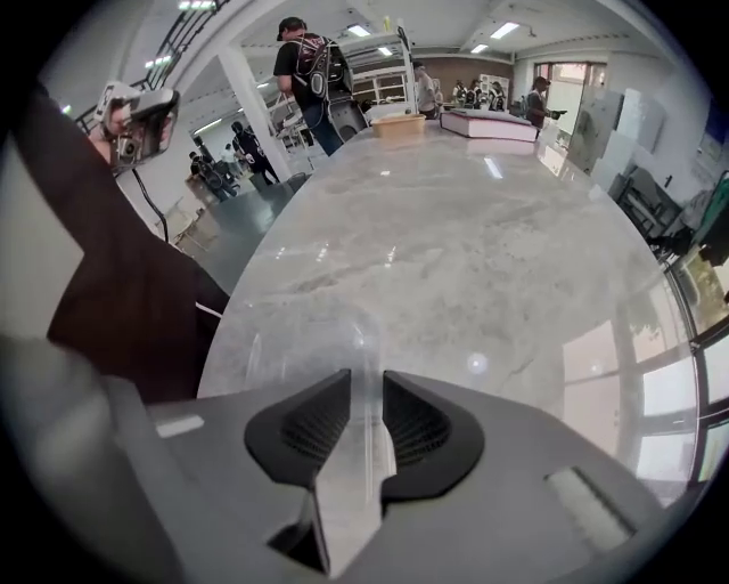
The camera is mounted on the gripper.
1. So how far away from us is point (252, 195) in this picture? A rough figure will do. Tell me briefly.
From the viewpoint of this photo, point (252, 195) is 2.46m away.
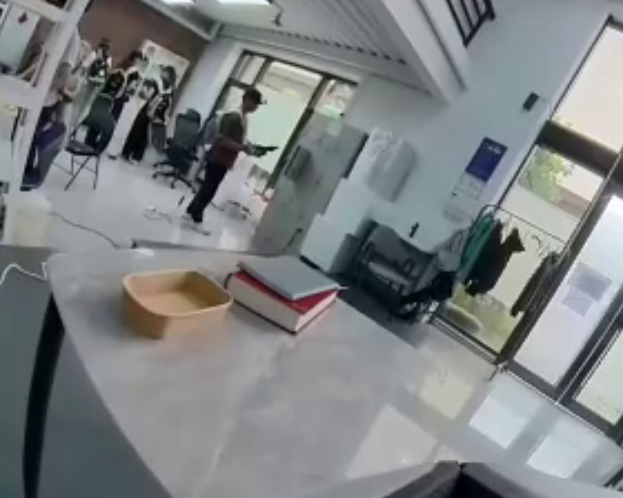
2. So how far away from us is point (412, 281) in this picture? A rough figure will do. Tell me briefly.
From the viewpoint of this photo, point (412, 281) is 3.28m away.
